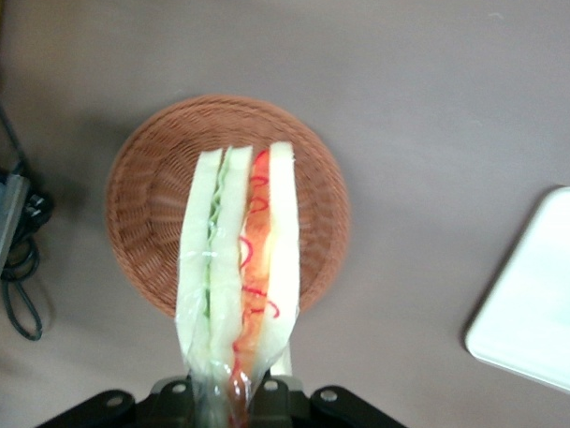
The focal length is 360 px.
| distance camera to the point at (454, 360) | 530mm |
| 3D distance between the point at (120, 221) and the point at (454, 360) | 505mm |
| line length the point at (271, 426) to the point at (211, 370) | 51mm |
| the point at (536, 95) range from camera | 441mm |
| the point at (271, 426) camera range | 88mm |
